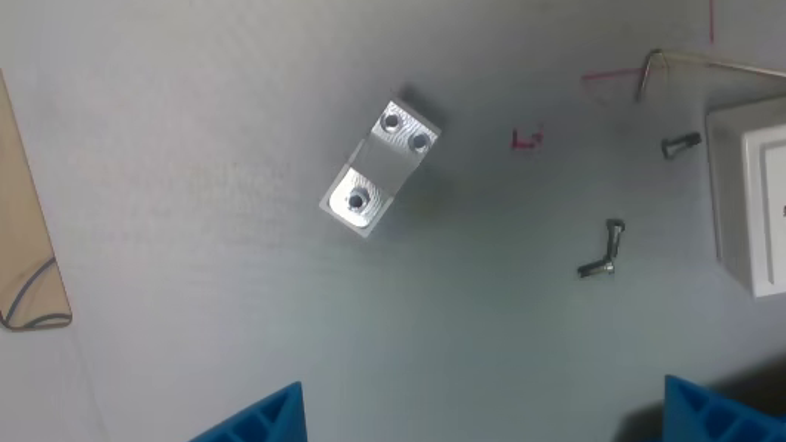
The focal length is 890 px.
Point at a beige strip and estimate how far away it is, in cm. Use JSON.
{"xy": [30, 240], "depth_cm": 37.0}
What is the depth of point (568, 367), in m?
0.400
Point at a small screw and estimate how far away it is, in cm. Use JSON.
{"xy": [681, 147], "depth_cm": 36.0}
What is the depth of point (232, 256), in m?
0.375
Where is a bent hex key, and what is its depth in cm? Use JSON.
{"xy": [751, 70], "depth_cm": 34.8}
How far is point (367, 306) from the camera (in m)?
0.386
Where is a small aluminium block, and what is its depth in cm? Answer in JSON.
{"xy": [380, 167], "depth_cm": 33.5}
